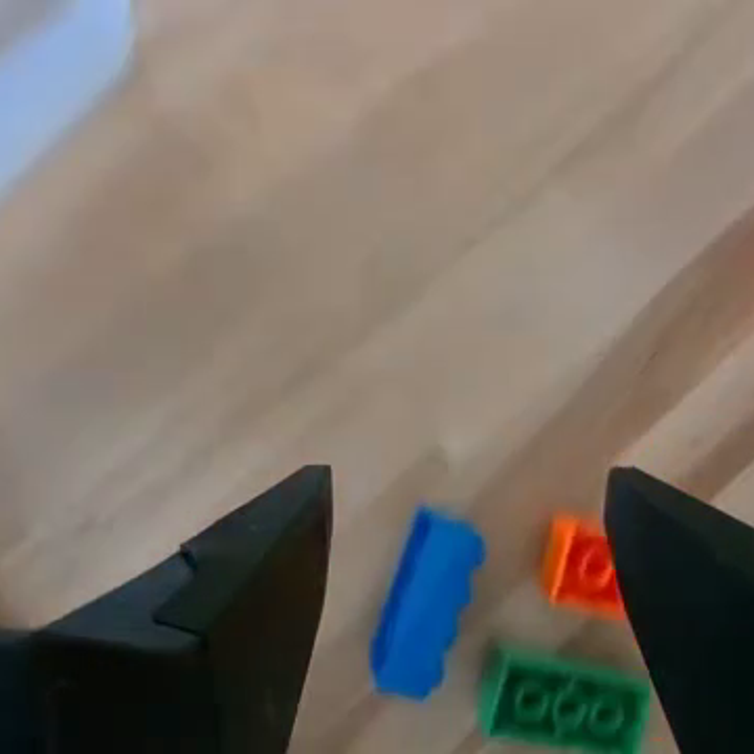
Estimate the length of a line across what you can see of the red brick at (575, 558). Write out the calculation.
Actual size ≈ 4.1 cm
Edge pixels: (565, 514), (587, 612)
Size in pixels = √((587 − 565)² + (612 − 514)²) = 100 px
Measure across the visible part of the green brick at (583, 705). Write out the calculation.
Actual size ≈ 7.1 cm
Edge pixels: (481, 687), (648, 718)
Size in pixels = √((648 − 481)² + (718 − 687)²) = 170 px
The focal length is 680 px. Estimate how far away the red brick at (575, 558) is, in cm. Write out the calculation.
Distance from the camera = focal length × actual size / size in pixels = 680 × 4.1 / 100 = 27.9 cm
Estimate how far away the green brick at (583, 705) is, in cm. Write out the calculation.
Distance from the camera = focal length × actual size / size in pixels = 680 × 7.1 / 170 = 28.4 cm
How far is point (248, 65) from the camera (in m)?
0.268
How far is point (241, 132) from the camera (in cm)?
26.9
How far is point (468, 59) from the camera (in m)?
0.283
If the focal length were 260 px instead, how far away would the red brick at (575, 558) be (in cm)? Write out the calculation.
Distance from the camera = focal length × actual size / size in pixels = 260 × 4.1 / 100 = 10.7 cm
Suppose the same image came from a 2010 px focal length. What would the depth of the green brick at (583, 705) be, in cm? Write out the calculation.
Distance from the camera = focal length × actual size / size in pixels = 2010 × 7.1 / 170 = 83.9 cm
